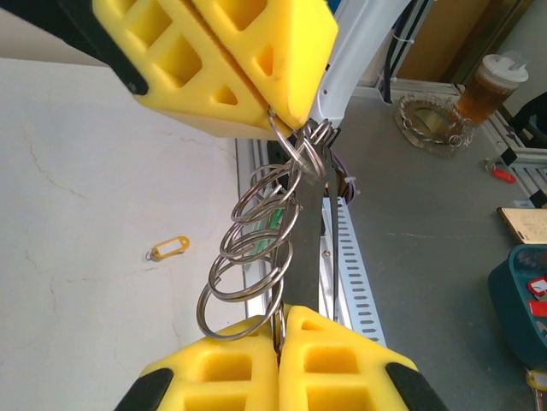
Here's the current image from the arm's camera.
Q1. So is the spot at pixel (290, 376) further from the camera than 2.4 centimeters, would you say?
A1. Yep.

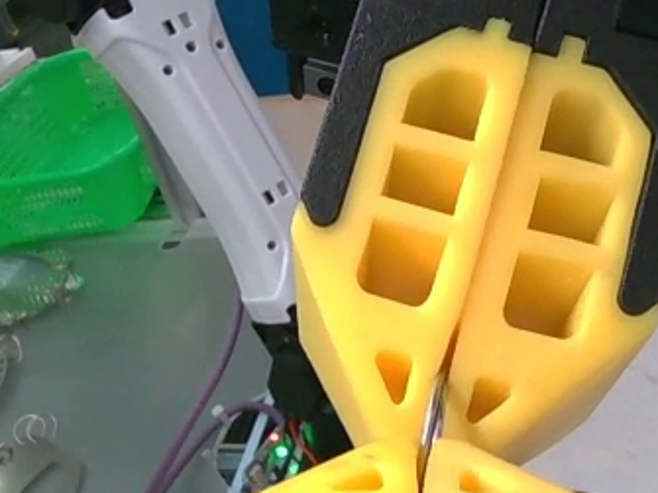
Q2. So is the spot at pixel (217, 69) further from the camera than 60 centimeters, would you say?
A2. Nope.

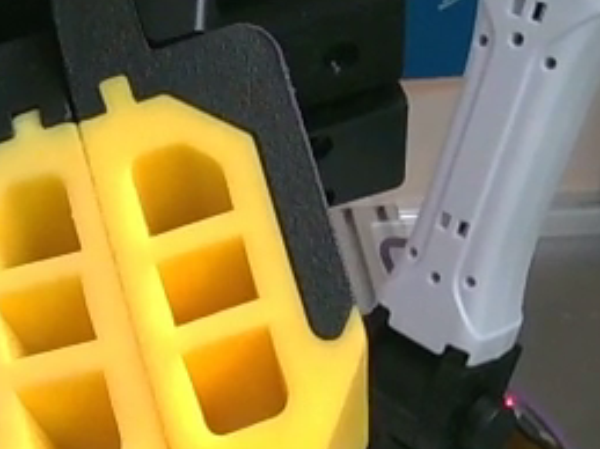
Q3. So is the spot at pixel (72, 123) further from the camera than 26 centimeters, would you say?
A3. Nope.

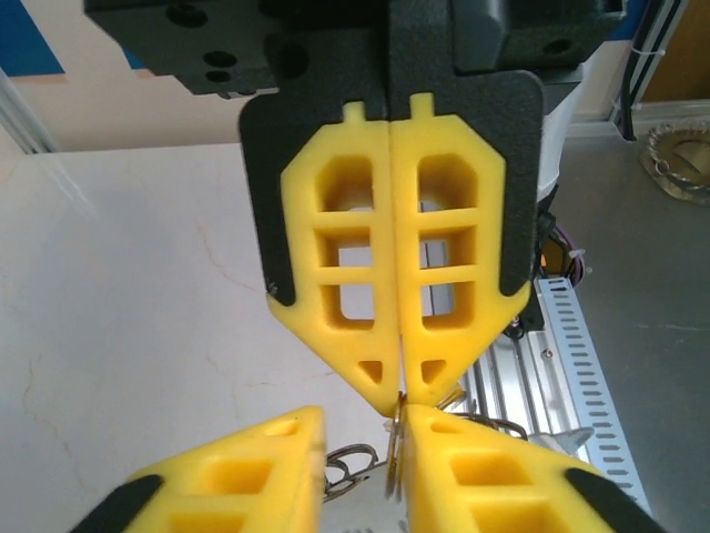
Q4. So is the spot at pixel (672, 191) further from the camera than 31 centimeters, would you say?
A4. Yep.

